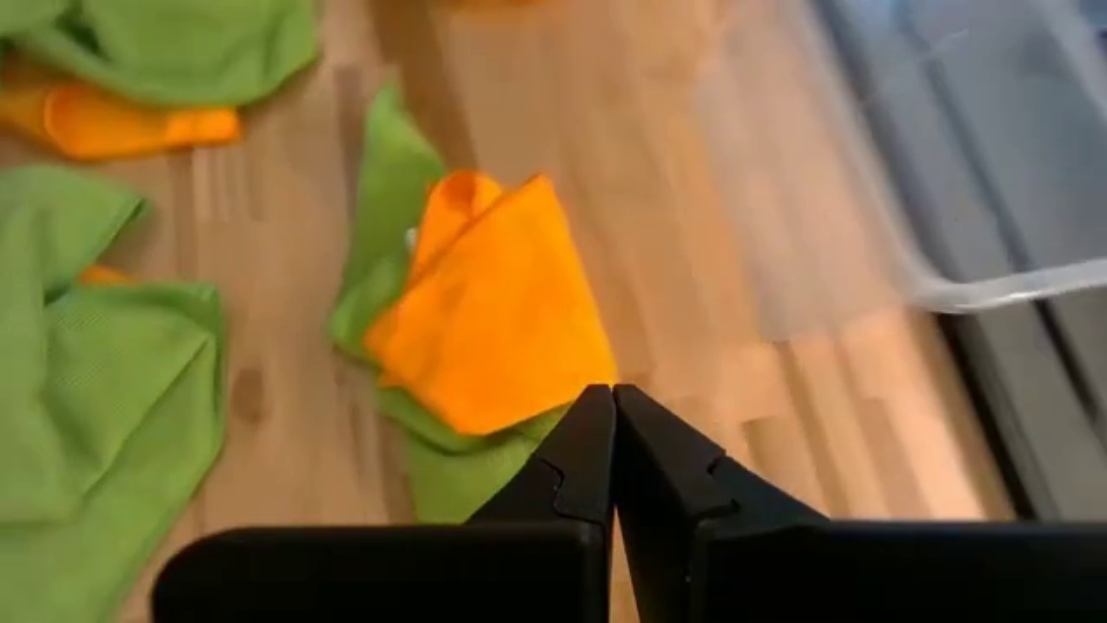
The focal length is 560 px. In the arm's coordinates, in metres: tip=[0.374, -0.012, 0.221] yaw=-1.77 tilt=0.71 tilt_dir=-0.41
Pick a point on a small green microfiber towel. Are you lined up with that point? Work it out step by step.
Small green microfiber towel: at (462, 466)
Going straight down, the gripper lands at: (510, 473)
Error right in the picture: about -0.028 m
Error up in the picture: about 0.002 m
Picture right, in the arm's axes = (cos(yaw), sin(yaw)) = (cos(-1.77), sin(-1.77)) = (-0.198, -0.980)
Picture up, in the arm's axes = (-sin(yaw), cos(yaw)) = (0.980, -0.198)
Move = error right * picture right + error up * picture up = -0.028 * (-0.198, -0.980) + 0.002 * (0.980, -0.198) = (0.008, 0.027) m
New position = tip + move = (0.374, -0.012) + (0.008, 0.027) = (0.382, 0.015) m
Distance to move = sqrt(0.008^2 + 0.027^2) = 0.028 m
Lined up (within 0.02 m)? 0.028 >= 0.02, so no
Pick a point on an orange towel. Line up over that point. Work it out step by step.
Orange towel: at (486, 340)
Going straight down, the gripper lands at: (510, 473)
Error right in the picture: about -0.019 m
Error up in the picture: about 0.064 m
Picture right, in the arm's axes = (cos(yaw), sin(yaw)) = (cos(-1.77), sin(-1.77)) = (-0.198, -0.980)
Picture up, in the arm's axes = (-sin(yaw), cos(yaw)) = (0.980, -0.198)
Move = error right * picture right + error up * picture up = -0.019 * (-0.198, -0.980) + 0.064 * (0.980, -0.198) = (0.066, 0.006) m
New position = tip + move = (0.374, -0.012) + (0.066, 0.006) = (0.440, -0.006) m
Distance to move = sqrt(0.066^2 + 0.006^2) = 0.066 m
Lined up already (within 0.02 m)? 0.066 >= 0.02, so no
